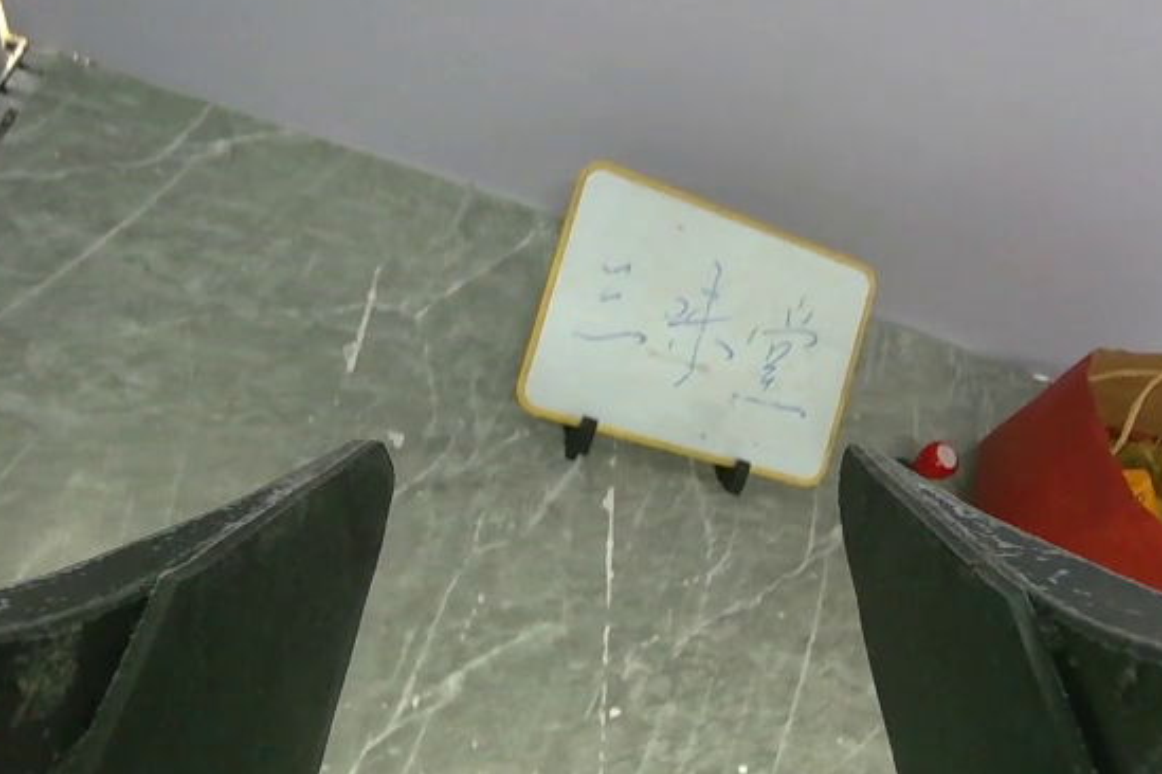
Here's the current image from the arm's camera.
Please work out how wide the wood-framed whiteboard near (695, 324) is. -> Around 20.9 centimeters, I'd say.
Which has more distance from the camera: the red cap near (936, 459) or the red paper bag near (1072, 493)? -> It's the red cap.
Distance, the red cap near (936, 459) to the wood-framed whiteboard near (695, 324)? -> Roughly 27.1 centimeters.
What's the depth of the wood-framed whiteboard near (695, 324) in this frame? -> Maybe 70.9 centimeters.
